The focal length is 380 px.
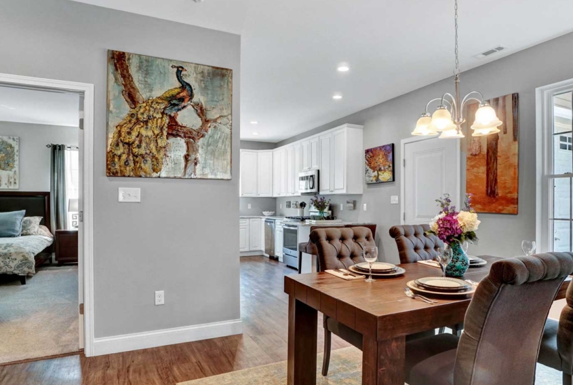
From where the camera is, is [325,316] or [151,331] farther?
[151,331]

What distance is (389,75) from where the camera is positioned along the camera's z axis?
13.9 ft

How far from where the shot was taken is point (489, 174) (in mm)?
3651

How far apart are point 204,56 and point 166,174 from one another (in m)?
1.03

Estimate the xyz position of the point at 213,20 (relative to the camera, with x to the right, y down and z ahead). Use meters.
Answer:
(-0.56, -1.35, 3.16)

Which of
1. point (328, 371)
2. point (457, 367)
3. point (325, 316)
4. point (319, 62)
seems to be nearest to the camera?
point (457, 367)

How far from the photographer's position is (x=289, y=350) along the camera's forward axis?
207 cm

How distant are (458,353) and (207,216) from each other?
2342 mm

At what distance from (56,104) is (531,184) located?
20.5 feet

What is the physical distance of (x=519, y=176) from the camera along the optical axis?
337cm

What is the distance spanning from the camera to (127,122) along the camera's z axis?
3.02 metres

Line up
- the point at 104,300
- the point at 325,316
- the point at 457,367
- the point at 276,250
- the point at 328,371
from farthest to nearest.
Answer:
the point at 276,250
the point at 104,300
the point at 328,371
the point at 325,316
the point at 457,367

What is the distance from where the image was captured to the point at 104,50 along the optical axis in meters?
3.01

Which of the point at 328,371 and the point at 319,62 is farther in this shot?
the point at 319,62

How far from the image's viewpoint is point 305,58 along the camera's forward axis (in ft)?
12.7

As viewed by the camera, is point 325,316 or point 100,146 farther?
point 100,146

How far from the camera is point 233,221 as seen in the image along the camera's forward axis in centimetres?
335

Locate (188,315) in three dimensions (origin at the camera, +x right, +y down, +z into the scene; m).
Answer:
(-0.79, 1.01, 3.18)

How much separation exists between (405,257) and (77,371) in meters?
2.37

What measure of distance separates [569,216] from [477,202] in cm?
86

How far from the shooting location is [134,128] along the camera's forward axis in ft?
9.98

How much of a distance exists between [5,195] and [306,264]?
5.35m

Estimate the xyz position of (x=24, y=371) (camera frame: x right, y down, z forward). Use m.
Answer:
(-1.74, 1.21, 2.69)
